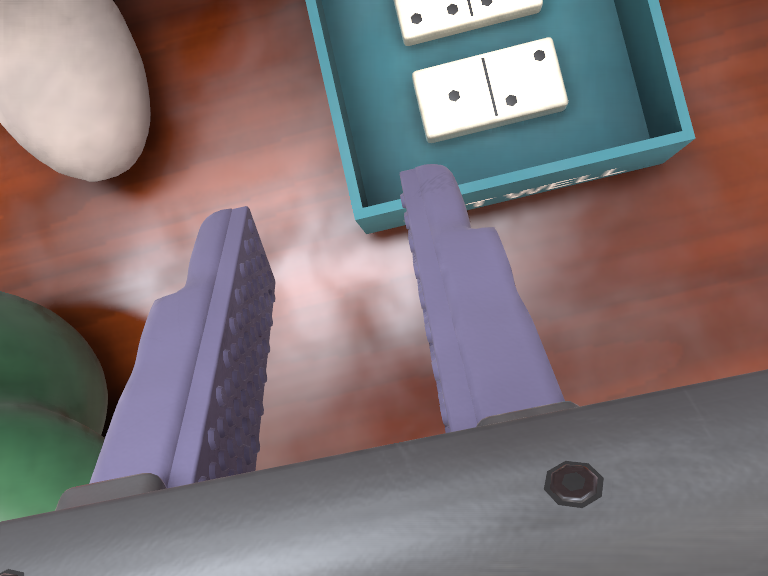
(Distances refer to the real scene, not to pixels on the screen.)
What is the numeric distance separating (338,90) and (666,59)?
0.10 m

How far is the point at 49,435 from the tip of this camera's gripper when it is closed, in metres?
0.09

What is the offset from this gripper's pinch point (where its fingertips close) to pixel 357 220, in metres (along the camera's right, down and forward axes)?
(0.002, -0.008, 0.067)

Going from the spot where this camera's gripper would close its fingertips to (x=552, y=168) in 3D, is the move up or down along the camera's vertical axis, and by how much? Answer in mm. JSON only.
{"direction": "up", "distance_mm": 23}

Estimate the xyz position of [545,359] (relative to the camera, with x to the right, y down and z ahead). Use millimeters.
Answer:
(20, 9, 91)

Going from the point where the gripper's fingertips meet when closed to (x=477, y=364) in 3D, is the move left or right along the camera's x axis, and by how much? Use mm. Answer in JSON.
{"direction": "right", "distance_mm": 22}

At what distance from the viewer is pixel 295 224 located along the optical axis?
9.87 inches

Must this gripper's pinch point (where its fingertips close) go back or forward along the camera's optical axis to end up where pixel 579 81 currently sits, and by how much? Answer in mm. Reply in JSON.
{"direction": "forward", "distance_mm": 91}

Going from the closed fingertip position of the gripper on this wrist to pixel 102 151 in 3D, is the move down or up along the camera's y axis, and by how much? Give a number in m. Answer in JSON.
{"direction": "up", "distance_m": 0.030}

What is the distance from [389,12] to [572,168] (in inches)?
3.50

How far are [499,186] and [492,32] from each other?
6.5cm

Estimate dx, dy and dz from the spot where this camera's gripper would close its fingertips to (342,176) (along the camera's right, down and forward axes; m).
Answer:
(-0.004, -0.026, 0.099)

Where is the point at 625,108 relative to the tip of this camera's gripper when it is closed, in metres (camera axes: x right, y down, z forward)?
(0.092, -0.048, 0.089)

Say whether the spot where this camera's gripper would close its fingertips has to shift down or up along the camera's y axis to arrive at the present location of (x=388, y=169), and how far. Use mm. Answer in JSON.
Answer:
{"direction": "up", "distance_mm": 28}

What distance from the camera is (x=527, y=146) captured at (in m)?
0.24

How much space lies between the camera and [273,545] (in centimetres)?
6.0

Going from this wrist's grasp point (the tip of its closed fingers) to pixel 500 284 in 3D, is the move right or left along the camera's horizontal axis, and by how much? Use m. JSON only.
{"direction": "right", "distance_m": 0.028}

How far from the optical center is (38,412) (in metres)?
0.18

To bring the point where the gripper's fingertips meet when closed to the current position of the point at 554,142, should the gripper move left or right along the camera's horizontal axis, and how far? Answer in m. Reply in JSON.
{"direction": "right", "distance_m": 0.068}

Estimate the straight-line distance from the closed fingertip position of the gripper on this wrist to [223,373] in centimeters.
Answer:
5.3
